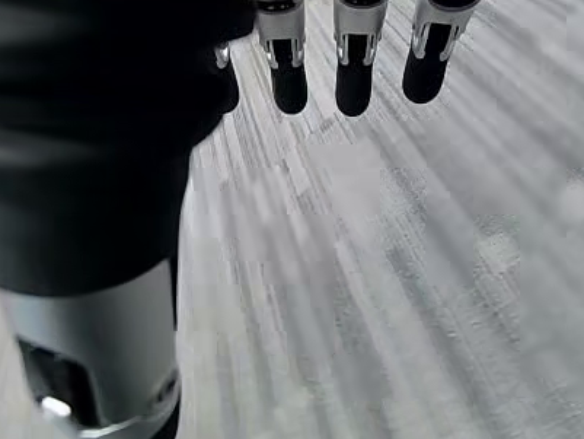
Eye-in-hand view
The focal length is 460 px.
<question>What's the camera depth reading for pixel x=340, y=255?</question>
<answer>about 68.0 cm</answer>
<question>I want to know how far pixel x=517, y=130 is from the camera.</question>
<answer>about 58.3 cm</answer>
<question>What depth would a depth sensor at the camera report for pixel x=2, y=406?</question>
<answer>about 113.0 cm</answer>
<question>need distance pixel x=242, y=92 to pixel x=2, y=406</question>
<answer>about 94.3 cm</answer>
